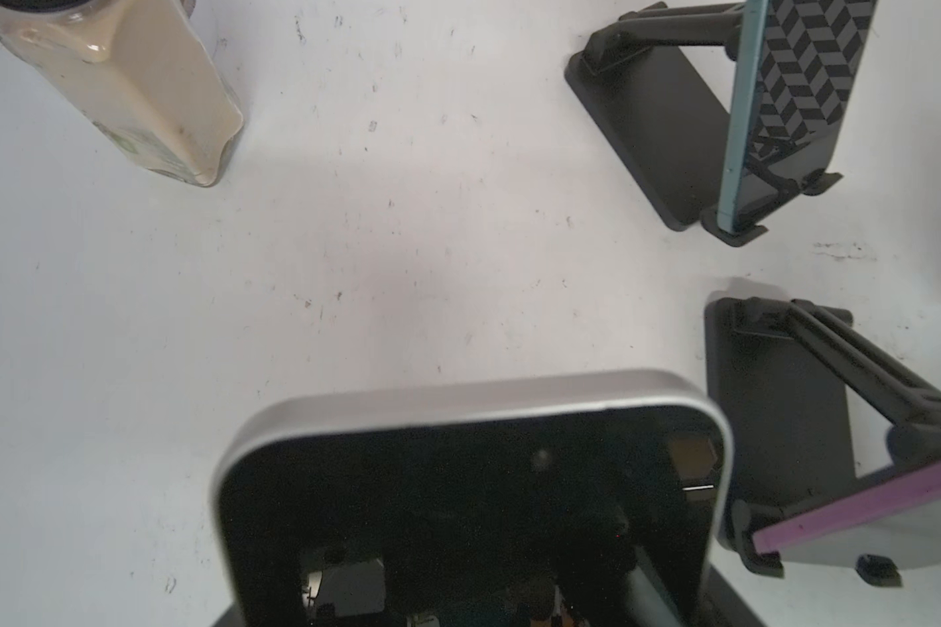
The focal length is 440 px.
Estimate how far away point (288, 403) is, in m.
0.06
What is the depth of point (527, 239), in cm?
24.0
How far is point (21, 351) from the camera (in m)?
0.20
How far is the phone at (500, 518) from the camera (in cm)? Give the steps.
Actual size ≈ 7.4 cm
Endpoints: (215, 524), (720, 515)
Size in pixels = √((720 - 215)² + (524 - 515)²) = 505 px
Depth = focal length × actual size / size in pixels = 440 × 7.4 / 505 = 6.4 cm
